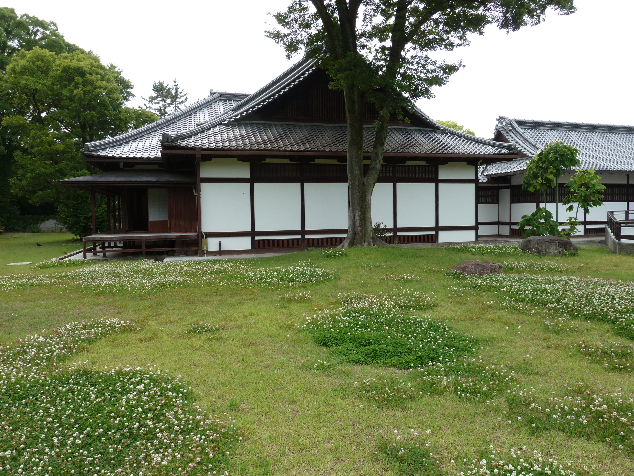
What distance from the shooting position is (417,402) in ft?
13.5

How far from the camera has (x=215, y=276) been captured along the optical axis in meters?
11.1

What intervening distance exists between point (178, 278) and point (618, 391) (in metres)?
9.47

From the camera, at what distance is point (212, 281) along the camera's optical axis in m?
10.5

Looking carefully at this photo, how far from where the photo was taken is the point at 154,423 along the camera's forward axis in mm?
3674

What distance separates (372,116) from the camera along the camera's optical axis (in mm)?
19031

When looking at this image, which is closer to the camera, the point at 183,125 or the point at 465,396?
the point at 465,396

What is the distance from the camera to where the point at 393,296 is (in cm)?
846

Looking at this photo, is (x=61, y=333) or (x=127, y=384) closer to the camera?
(x=127, y=384)

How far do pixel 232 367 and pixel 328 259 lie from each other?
8246mm

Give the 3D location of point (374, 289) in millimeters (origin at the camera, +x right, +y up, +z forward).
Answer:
(1287, -1162, 9219)

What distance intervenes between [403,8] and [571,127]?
20.4 metres

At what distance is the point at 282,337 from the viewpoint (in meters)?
6.14

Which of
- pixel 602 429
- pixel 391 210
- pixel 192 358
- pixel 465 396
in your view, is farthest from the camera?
pixel 391 210

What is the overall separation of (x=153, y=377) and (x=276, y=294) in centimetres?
452

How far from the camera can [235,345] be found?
19.2 feet

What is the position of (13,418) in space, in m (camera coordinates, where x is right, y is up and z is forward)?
(-2.78, -1.65, 3.76)

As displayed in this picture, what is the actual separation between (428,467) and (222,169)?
1407cm

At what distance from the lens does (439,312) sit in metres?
7.32

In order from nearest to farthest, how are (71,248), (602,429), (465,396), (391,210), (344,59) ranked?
(602,429), (465,396), (344,59), (391,210), (71,248)

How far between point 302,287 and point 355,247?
520 cm

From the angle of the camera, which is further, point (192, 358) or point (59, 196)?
point (59, 196)

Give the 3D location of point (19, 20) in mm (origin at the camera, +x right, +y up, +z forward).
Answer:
(-24110, 17647, 33281)
